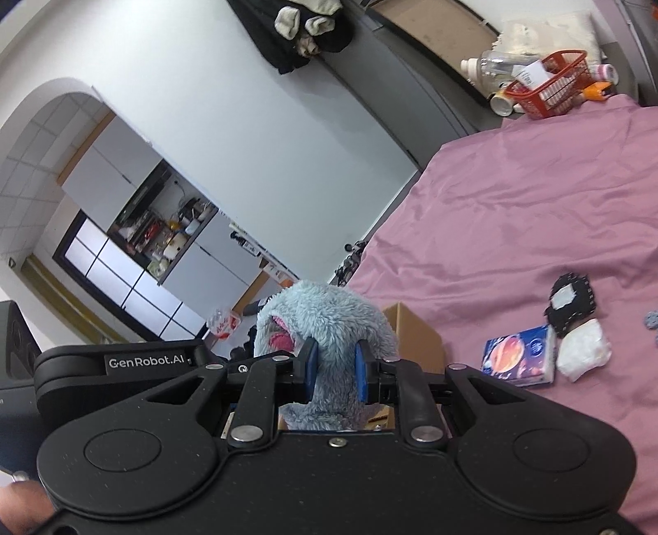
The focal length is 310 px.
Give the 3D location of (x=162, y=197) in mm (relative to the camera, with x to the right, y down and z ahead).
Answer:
(-1710, -721, 2588)

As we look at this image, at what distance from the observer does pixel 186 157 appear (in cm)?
125.3

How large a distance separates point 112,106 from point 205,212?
4.735 feet

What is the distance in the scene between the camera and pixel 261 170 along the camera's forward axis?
1.402m

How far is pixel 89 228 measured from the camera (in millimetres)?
2325

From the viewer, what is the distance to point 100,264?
2.432 metres

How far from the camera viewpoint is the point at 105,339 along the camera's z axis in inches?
93.70

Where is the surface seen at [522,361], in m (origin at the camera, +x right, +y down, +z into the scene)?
(0.156, 0.075, 0.217)

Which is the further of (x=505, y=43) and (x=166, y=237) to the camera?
(x=166, y=237)

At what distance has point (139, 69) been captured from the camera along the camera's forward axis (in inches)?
39.88

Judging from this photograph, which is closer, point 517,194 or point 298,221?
point 517,194

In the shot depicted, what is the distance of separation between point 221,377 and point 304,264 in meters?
1.492

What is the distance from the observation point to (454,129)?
1.252 metres

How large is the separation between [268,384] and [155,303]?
3.223 metres

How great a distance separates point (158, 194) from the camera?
2.565 m

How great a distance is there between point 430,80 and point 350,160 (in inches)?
36.71

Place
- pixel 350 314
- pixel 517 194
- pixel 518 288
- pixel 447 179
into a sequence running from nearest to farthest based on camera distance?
pixel 350 314 → pixel 518 288 → pixel 517 194 → pixel 447 179

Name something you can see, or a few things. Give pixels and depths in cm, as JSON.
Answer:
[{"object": "blue tissue pack", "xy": [520, 360], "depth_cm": 22.0}]
